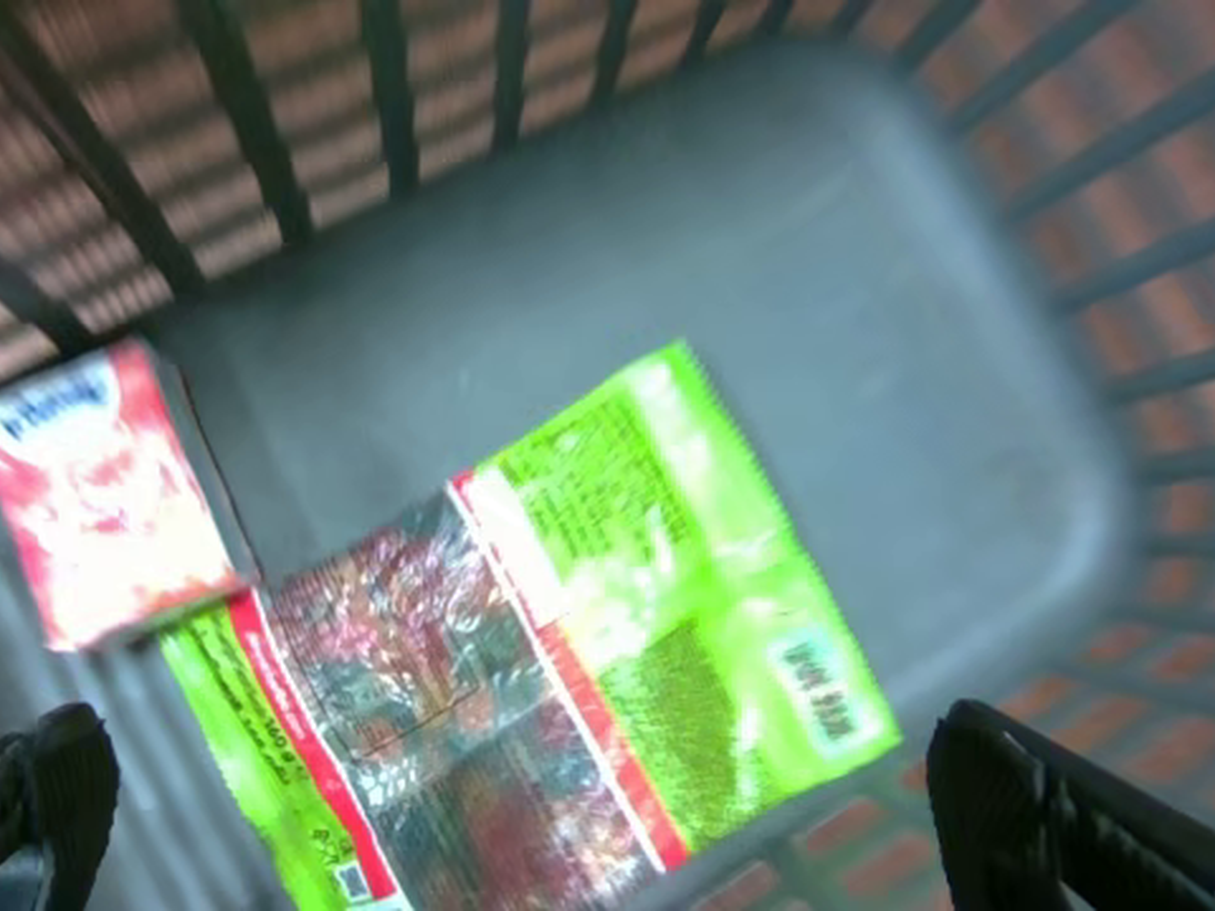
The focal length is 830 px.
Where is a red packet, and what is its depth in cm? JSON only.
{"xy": [127, 545], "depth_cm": 22.2}
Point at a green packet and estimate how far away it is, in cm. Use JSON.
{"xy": [515, 699], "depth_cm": 23.4}
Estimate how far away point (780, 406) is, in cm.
27.4
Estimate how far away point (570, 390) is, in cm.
26.9
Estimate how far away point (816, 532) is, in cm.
26.8
